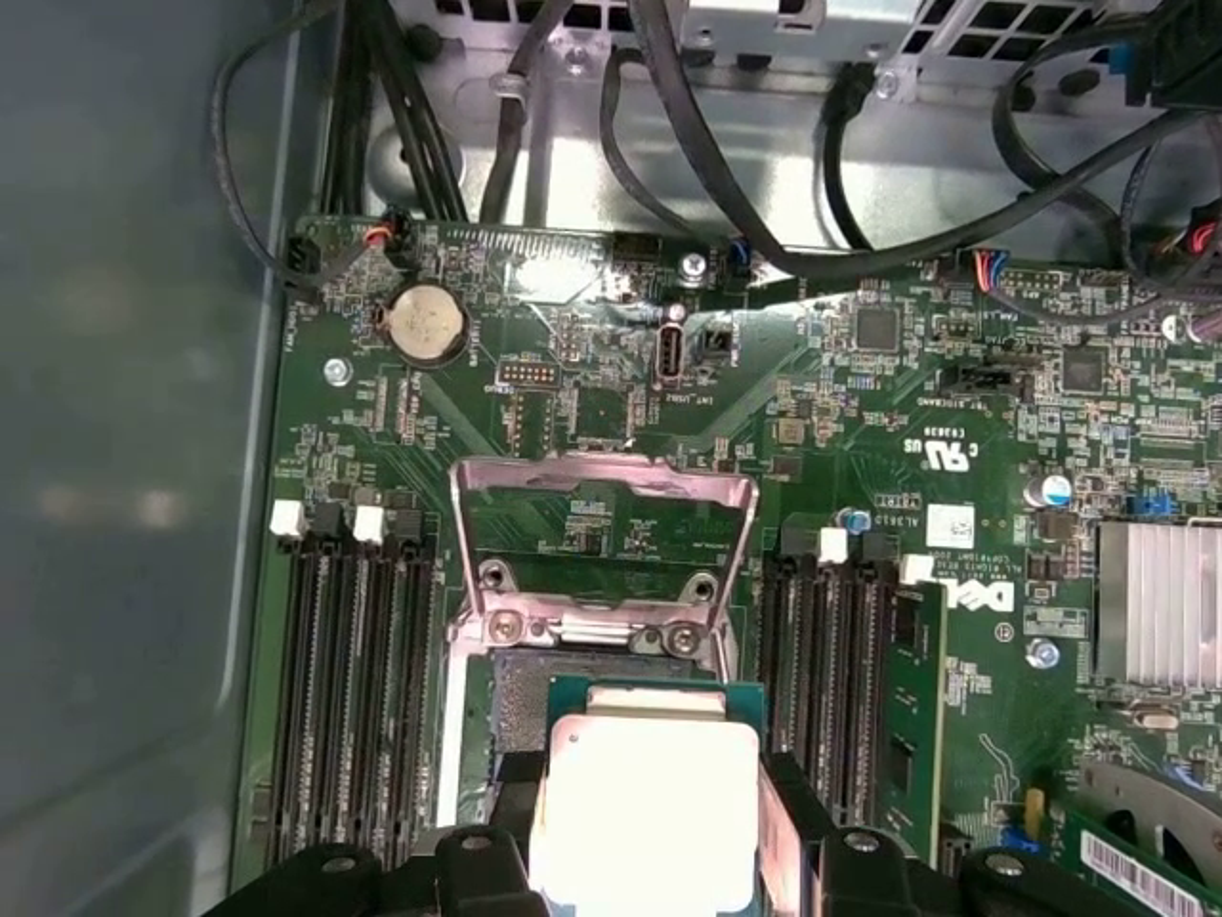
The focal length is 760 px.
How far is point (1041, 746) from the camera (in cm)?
20.1
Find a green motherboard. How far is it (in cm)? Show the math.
Location: (902, 415)
Edges: (266, 554), (1096, 554)
Apparent size = 1096 - 266 = 830 px
True size ≈ 22.3 cm
Depth = focal length × true size / apparent size = 760 × 22.3 / 830 = 20.4 cm
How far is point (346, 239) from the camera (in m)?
0.21
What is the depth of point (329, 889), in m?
0.09
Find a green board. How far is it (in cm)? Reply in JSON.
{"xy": [829, 400], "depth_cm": 20.7}
